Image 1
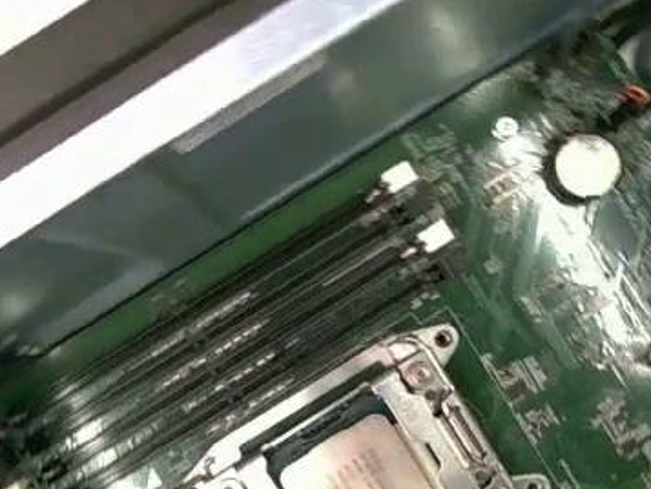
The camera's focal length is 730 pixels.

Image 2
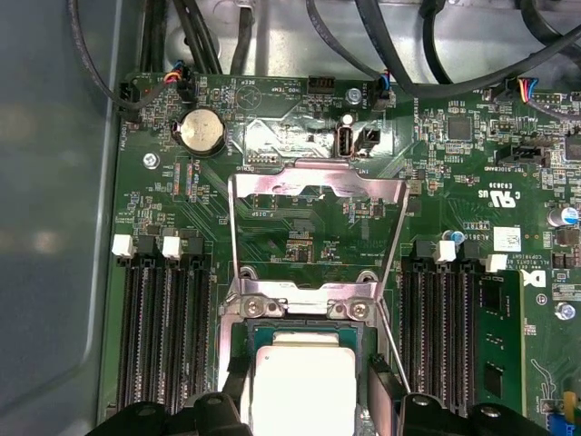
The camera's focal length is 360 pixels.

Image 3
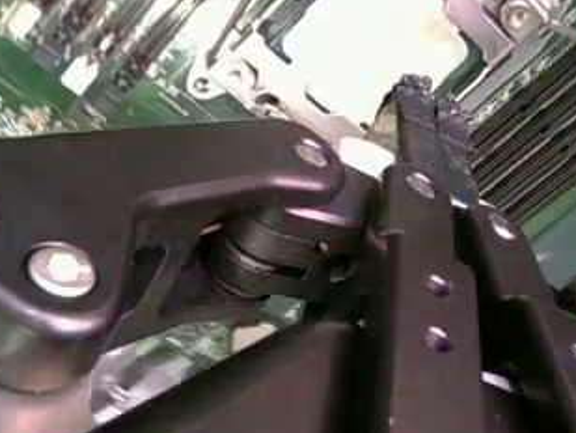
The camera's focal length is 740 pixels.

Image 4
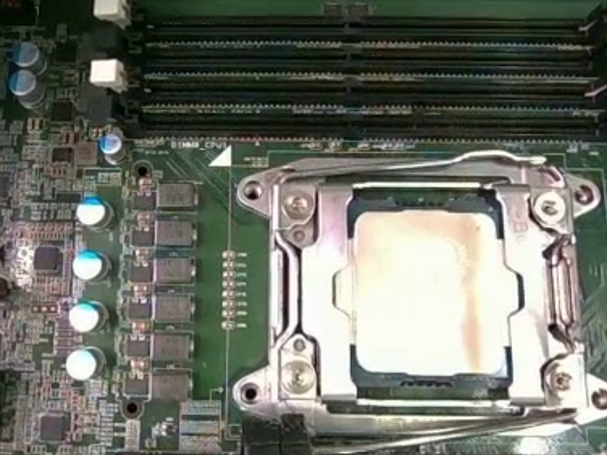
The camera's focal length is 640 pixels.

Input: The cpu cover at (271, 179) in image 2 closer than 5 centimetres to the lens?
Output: No.
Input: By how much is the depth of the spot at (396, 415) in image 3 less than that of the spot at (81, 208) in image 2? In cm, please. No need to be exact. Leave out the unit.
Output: 8
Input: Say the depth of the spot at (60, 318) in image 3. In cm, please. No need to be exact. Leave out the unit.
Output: 7
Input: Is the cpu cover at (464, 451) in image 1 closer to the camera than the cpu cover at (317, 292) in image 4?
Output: No.
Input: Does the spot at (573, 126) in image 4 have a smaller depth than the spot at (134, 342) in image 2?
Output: No.
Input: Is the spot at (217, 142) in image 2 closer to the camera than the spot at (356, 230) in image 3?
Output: No.
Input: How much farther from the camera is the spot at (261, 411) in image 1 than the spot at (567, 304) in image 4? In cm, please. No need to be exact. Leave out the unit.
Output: 5
